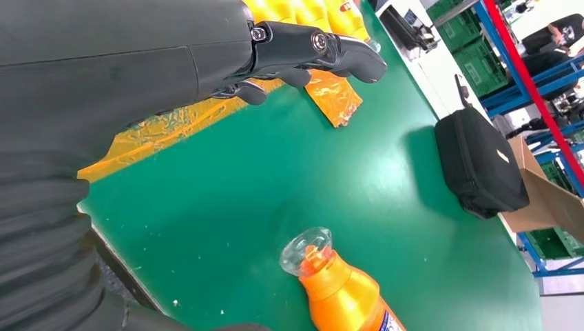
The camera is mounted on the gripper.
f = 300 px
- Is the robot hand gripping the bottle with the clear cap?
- No, the robot hand isn't holding that bottle.
- What's the camera's distance to the point at x=343, y=289? Measure in cm. Tell me briefly.
- Somewhere near 32.0 centimetres.
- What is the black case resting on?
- The green tabletop.
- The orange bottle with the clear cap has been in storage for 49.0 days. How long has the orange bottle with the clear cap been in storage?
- It has been in storage for 49.0 days.
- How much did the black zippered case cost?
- Can't tell from the photo.
